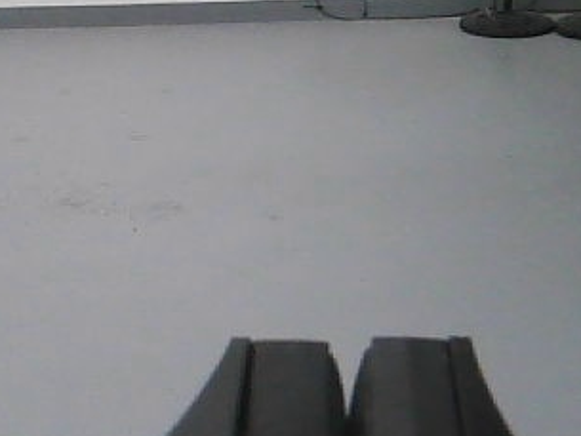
* **depth at pixel (543,44):** 3.45 metres
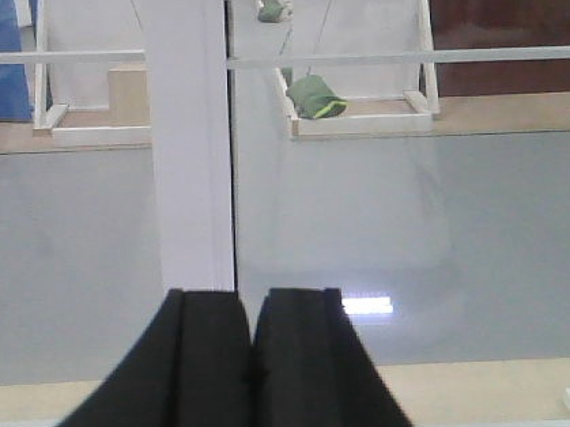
* **depth at pixel (285,123):** 0.64 metres
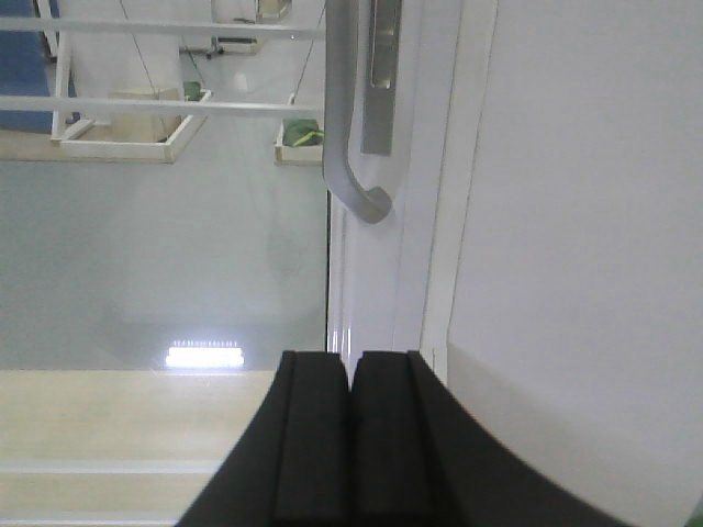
* **depth at pixel (428,82):** 0.48 metres
